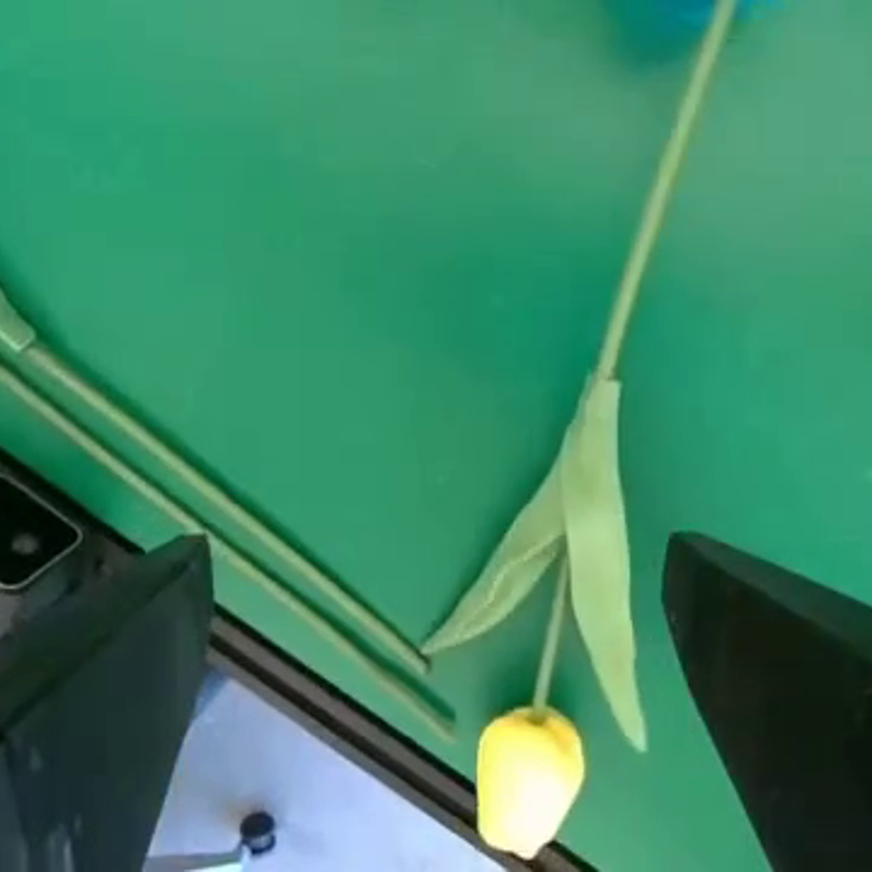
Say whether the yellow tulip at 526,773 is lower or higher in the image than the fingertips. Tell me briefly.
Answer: In the image, the yellow tulip at 526,773 appears lower than the fingertips.
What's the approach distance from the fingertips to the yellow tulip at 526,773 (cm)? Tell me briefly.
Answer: 11.0 cm more.
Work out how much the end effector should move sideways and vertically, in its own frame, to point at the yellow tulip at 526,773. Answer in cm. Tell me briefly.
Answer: The gripper should go 4.0 cm right and 14.5 cm down.
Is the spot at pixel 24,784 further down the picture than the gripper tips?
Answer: Yes.
